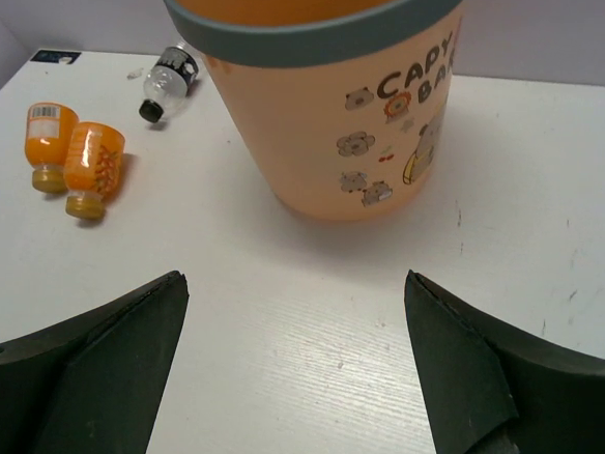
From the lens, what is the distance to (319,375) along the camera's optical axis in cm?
37.2

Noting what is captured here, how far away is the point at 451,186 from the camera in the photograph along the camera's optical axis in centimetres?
45.4

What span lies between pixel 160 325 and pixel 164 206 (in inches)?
16.67

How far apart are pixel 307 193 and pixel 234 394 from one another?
0.676ft

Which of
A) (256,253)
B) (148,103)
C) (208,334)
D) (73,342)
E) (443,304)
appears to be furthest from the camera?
(148,103)

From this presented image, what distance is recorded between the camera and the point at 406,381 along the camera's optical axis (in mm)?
354

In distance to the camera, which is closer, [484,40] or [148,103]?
[484,40]

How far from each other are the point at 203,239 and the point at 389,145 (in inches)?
9.77

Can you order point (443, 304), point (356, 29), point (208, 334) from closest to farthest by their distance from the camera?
point (443, 304) < point (356, 29) < point (208, 334)

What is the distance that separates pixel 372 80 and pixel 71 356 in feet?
0.843

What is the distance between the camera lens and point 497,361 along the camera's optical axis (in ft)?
0.245

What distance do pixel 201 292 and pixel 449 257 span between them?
26.5 cm

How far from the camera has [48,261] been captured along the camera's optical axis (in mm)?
513

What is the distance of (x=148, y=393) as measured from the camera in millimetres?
117

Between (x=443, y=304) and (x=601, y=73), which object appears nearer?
(x=443, y=304)

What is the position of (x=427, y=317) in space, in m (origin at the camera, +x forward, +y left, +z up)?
(0.121, -0.038, -0.027)

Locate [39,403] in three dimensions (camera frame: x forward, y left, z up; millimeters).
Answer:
(71, 46, -31)

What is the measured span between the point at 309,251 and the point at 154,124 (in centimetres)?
33.6

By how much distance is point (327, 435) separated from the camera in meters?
0.344

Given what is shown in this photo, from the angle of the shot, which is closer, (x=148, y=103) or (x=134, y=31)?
(x=148, y=103)

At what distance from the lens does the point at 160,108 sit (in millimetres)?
588

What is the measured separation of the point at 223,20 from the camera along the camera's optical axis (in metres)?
0.378

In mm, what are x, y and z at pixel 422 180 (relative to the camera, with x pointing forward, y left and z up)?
(445, -132, 51)
